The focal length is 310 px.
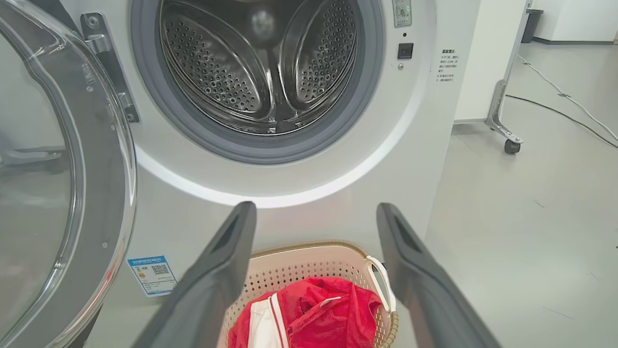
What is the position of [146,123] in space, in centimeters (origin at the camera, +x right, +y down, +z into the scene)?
(-22.4, -7.0, 42.4)

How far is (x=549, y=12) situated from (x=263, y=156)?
3554 mm

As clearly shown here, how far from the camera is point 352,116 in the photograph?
0.453m

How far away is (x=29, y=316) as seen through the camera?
24.5 centimetres

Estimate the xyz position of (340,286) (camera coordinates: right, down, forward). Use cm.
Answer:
(5.1, 18.1, 49.5)

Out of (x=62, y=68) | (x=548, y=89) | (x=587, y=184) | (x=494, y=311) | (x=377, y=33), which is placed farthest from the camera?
(x=548, y=89)

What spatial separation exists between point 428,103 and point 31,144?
1.502 ft

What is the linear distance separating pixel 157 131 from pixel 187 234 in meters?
0.184

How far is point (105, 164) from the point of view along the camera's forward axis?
0.295 meters

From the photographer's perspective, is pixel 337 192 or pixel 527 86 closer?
pixel 337 192

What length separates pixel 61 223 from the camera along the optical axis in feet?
0.944

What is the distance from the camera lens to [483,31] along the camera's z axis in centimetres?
96.4

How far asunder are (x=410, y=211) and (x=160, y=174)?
0.423 meters

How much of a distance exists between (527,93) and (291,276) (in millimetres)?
1764

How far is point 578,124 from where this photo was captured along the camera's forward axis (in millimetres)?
1261

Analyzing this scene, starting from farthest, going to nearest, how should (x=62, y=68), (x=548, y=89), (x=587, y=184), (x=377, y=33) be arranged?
1. (x=548, y=89)
2. (x=587, y=184)
3. (x=377, y=33)
4. (x=62, y=68)

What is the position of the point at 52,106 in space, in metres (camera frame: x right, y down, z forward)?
(-0.224, -0.059, 0.265)

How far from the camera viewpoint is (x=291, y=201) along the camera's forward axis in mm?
515

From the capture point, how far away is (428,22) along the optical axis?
385 millimetres

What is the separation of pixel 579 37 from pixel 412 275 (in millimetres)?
4012

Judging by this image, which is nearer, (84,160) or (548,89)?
(84,160)

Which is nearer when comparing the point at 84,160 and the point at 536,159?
the point at 84,160

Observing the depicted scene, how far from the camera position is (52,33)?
0.219 meters
